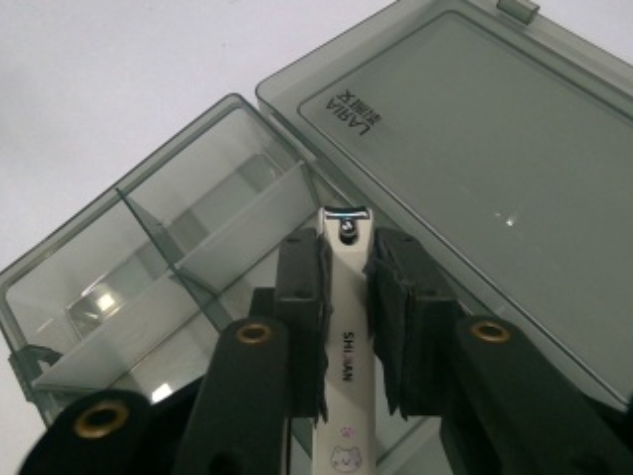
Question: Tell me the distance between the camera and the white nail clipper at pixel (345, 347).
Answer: About 0.090 metres.

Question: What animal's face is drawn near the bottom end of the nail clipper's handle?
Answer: A cat's face.

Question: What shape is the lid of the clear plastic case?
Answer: The lid is a flat rectangle with rounded corners.

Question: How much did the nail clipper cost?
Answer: Can't tell from the photo.

